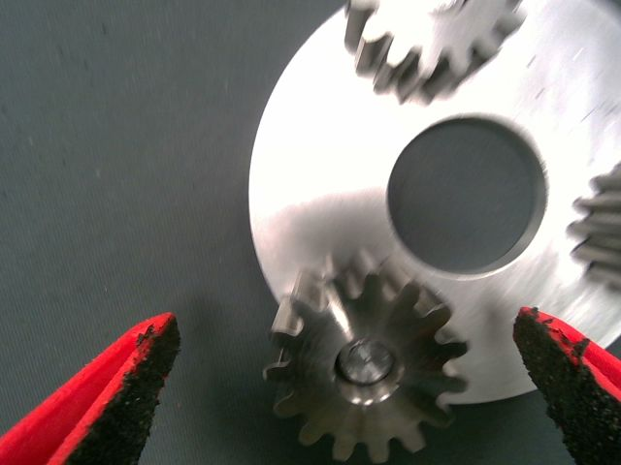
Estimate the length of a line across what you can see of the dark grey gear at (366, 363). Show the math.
Real size ≈ 4.5 cm
Edge pixels: (273, 320), (437, 396)
Size in the image = √((437 - 273)² + (396 - 320)²) = 181 px
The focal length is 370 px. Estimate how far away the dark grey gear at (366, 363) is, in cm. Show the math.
Depth = focal length × real size / size in the image = 370 × 4.5 / 181 = 9.2 cm
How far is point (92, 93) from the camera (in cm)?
12.2
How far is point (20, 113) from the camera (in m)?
0.12
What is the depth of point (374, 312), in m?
0.09
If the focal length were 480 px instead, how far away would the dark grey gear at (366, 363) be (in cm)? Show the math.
Depth = focal length × real size / size in the image = 480 × 4.5 / 181 = 11.9 cm
